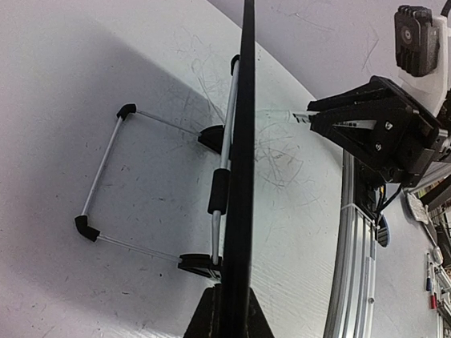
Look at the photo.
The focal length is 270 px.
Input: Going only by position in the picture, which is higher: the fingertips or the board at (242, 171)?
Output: the board at (242, 171)
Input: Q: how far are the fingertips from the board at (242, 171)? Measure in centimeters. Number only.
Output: 5.4
